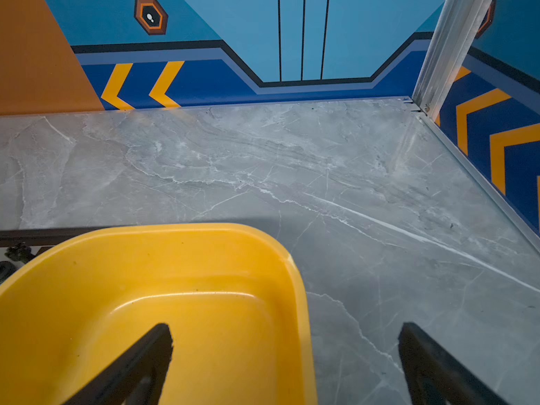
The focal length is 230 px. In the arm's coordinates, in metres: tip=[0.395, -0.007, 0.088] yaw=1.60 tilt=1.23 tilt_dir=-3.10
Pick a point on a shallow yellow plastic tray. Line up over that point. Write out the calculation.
Shallow yellow plastic tray: pixel (212, 279)
Going straight down, the gripper lands at: (283, 371)
Error right in the image: about -0.052 m
Error up in the image: about 0.053 m
Image right, in the arm's axes = (cos(yaw), sin(yaw)) = (cos(1.60), sin(1.60)) = (-0.029, 1.000)
Image up, in the arm's axes = (-sin(yaw), cos(yaw)) = (-1.000, -0.029)
Move = error right * image right + error up * image up = -0.052 * (-0.029, 1.000) + 0.053 * (-1.000, -0.029) = (-0.051, -0.054) m
Goal = tip + move = (0.395, -0.007) + (-0.051, -0.054) = (0.344, -0.061) m
Length of the move = sqrt((-0.051)^2 + (-0.054)^2) = 0.074 m
Already lined up (within 0.02 m)? 0.074 >= 0.02, so no
